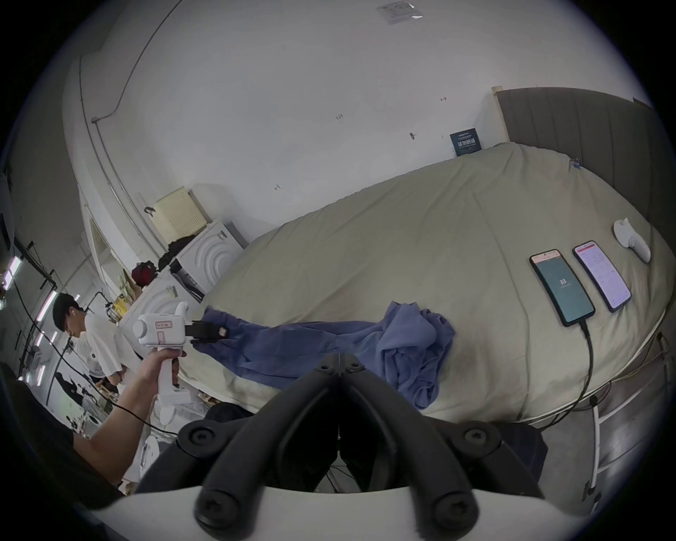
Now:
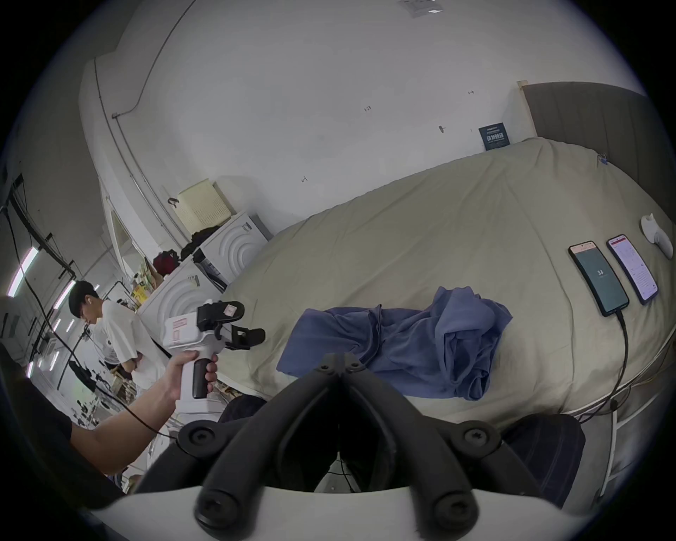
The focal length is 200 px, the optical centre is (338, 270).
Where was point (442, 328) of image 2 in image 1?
[382, 345]
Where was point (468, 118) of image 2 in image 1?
[439, 125]
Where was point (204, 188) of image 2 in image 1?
[179, 197]
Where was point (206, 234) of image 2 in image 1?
[182, 243]
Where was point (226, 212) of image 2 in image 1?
[202, 221]
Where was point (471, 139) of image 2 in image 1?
[442, 145]
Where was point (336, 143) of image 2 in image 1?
[308, 151]
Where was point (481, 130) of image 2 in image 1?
[452, 136]
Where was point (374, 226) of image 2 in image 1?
[341, 236]
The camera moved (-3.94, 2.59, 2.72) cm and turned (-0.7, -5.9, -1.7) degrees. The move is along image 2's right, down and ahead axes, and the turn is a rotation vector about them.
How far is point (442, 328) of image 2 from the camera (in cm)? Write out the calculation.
Same point in image 1: (382, 345)
Lens distortion: too large to triangulate
Depth ≈ 19.1 cm
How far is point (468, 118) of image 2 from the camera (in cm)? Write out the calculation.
Same point in image 1: (439, 125)
Lens distortion: too large to triangulate
Depth ≈ 75.1 cm
